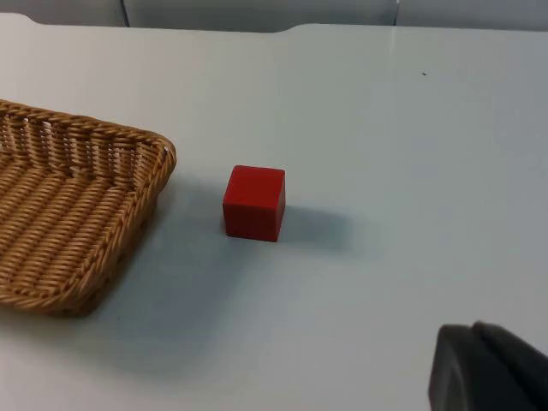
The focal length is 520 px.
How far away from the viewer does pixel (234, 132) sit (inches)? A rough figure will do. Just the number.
24
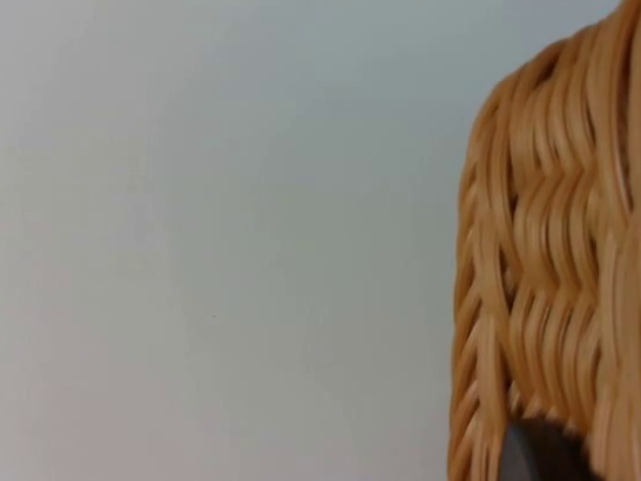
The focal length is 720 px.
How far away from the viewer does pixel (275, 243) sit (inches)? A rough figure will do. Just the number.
10
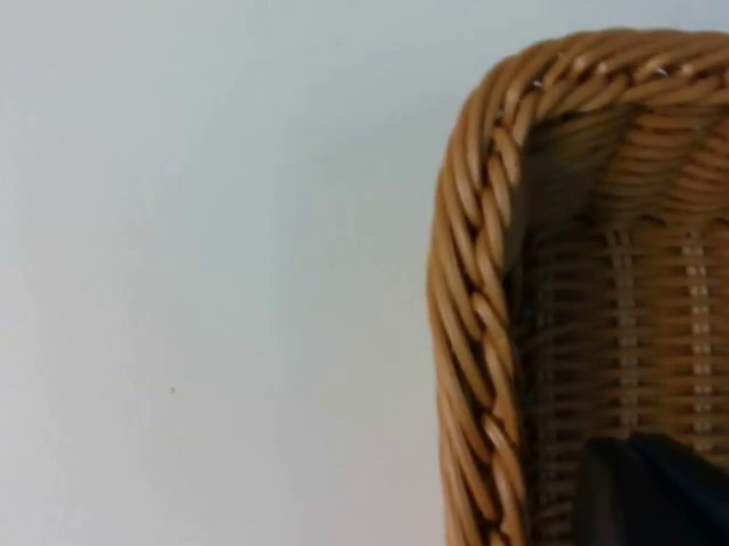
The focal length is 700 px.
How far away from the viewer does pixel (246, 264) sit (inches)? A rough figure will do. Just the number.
8
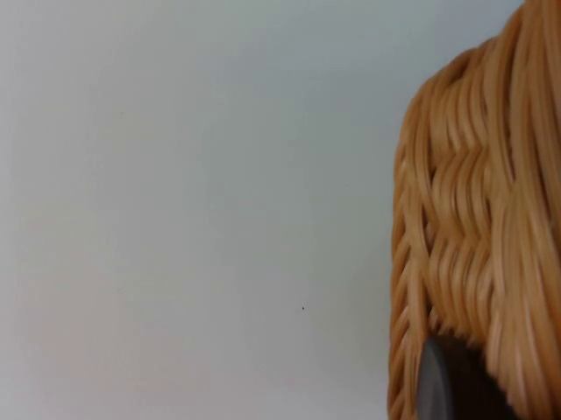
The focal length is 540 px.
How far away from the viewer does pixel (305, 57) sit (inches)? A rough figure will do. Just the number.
10
